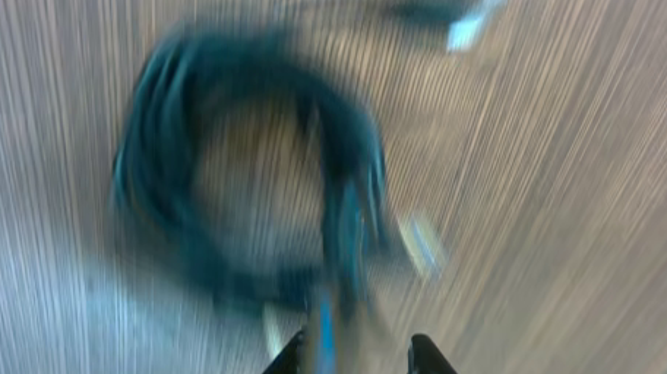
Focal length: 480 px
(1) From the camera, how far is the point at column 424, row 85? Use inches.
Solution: Somewhere near 8.7 inches.
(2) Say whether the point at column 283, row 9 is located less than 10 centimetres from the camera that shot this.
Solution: no
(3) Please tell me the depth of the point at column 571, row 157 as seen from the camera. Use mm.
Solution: Around 257 millimetres.
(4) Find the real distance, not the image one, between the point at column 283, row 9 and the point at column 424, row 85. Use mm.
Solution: roughly 73 millimetres
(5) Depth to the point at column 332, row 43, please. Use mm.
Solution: Estimated at 204 millimetres.
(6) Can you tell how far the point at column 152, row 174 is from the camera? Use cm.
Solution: 22.3 centimetres, roughly.
